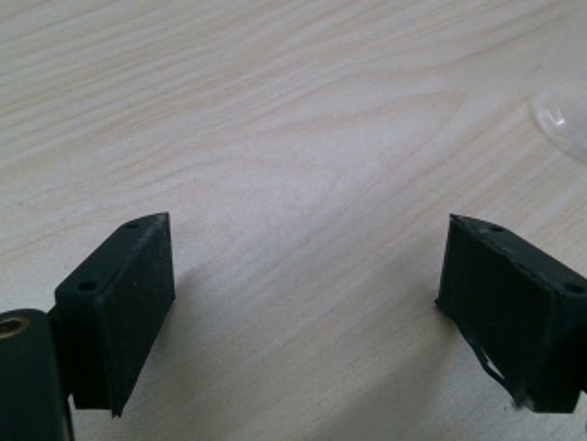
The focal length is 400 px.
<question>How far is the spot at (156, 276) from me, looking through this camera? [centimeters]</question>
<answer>8.1 centimeters</answer>
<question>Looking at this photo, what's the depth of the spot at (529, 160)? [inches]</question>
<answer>5.1 inches</answer>
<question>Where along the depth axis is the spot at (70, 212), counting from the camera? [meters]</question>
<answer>0.114 meters</answer>
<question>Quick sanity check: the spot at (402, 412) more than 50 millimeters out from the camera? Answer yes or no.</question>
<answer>yes</answer>
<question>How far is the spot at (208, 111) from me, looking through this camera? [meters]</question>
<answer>0.135 meters</answer>
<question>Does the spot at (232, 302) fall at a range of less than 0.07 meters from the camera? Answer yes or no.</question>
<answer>no</answer>
